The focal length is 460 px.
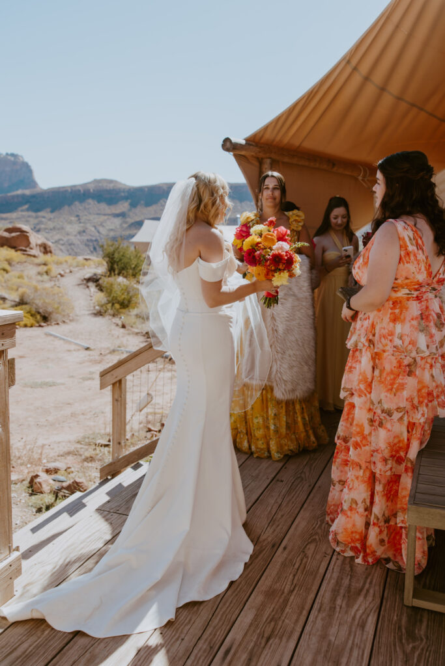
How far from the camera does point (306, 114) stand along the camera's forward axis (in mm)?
3893

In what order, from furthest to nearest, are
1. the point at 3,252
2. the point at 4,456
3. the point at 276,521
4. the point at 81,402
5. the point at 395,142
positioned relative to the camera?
the point at 3,252, the point at 81,402, the point at 395,142, the point at 276,521, the point at 4,456

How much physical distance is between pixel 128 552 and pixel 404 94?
3.82 metres

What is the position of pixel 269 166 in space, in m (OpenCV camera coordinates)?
(0.44, -1.57, 4.36)

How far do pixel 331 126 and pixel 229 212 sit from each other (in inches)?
90.5

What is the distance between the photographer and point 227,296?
2385 mm

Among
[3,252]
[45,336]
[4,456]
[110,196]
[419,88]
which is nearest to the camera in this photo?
[4,456]

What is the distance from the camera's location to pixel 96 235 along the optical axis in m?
59.6

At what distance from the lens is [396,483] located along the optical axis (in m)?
2.46

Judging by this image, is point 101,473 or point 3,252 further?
point 3,252

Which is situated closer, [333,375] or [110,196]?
[333,375]

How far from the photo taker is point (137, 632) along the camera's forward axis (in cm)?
196

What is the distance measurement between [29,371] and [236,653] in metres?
9.74

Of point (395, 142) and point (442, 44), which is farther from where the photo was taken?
point (395, 142)

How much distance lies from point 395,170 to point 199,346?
1.30 metres

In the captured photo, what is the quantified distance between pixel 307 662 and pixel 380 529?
84cm

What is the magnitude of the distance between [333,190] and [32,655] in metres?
4.73

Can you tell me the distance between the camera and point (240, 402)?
137 inches

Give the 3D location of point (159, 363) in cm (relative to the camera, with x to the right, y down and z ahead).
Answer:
(-155, 74, 1141)

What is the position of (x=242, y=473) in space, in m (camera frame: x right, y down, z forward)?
(0.15, 1.06, 3.48)

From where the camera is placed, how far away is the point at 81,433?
287 inches

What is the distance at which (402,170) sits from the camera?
2.21m

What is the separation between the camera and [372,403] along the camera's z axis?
2.44 metres
